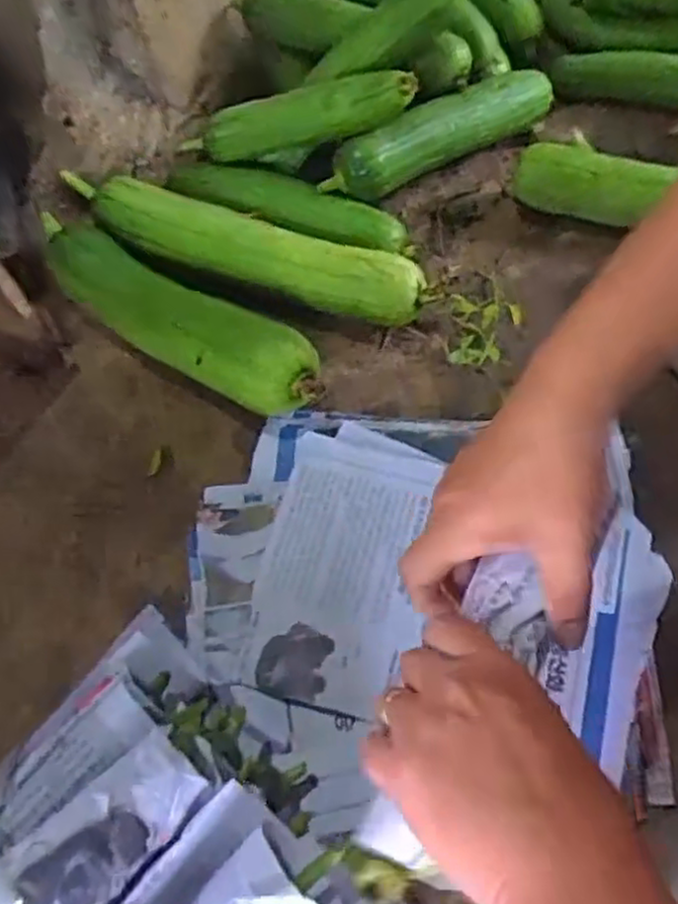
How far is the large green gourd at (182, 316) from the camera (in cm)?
62.8
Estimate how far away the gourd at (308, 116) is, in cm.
65.4
